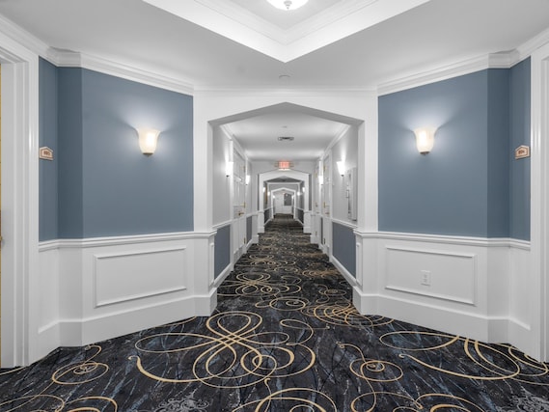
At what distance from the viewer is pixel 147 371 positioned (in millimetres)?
2660

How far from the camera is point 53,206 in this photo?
3.14 meters

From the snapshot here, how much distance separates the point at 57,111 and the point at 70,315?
1946 mm

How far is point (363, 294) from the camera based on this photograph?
3.90 metres

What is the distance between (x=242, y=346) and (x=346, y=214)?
3342 mm

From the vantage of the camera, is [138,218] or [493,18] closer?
[493,18]

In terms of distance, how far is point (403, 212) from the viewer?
146 inches

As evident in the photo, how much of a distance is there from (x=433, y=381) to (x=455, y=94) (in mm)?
2716

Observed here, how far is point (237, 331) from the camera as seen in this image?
3.44m

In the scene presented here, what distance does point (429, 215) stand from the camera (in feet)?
11.5

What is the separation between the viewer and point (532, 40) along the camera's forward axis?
274 cm

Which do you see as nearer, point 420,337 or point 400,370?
point 400,370

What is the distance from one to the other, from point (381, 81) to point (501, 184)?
1701 millimetres

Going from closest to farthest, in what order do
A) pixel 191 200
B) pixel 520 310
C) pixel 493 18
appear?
pixel 493 18
pixel 520 310
pixel 191 200

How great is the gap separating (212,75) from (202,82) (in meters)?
0.25

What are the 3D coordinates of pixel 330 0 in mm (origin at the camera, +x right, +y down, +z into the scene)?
(474, -1728, 2730)

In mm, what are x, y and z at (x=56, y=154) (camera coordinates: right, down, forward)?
(-2063, -485, 3179)

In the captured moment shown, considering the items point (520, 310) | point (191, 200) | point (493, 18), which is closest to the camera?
point (493, 18)

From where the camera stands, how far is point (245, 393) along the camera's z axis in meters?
2.33

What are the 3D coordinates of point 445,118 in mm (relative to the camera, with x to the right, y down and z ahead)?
(1806, -926, 3381)

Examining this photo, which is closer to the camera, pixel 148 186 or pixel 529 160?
pixel 529 160

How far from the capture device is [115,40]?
2.89 metres

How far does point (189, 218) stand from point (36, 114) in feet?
5.69
